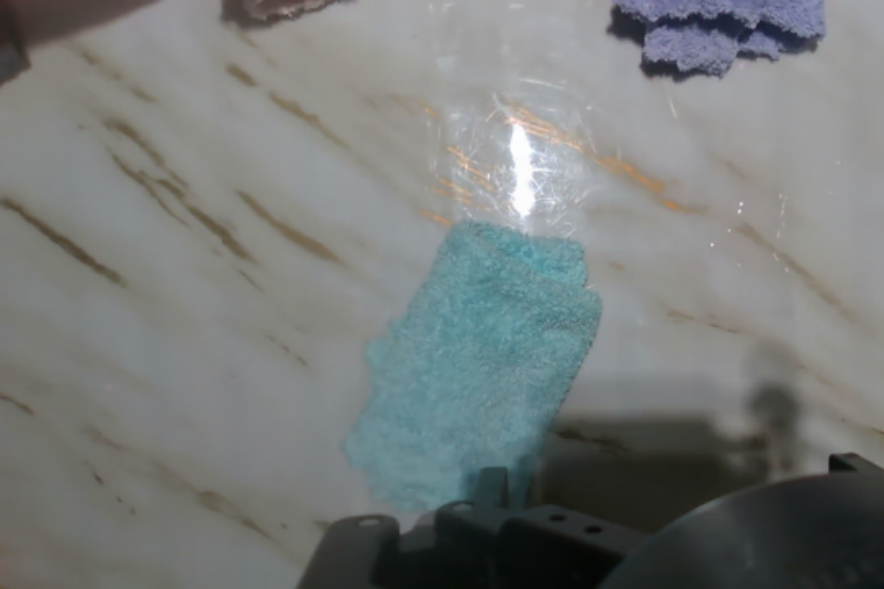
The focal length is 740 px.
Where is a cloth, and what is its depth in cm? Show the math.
Location: (475, 360)
Opposite edges: (407, 509), (526, 238)
Size in pixels = sqrt((526 - 407)^2 + (509 - 238)^2) = 296 px
Physical size: about 16.4 cm
Distance = focal length * physical size / size in pixels = 740 * 16.4 / 296 = 41.0 cm
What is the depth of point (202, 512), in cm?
43.1
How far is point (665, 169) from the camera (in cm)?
42.6
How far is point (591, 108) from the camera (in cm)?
42.5
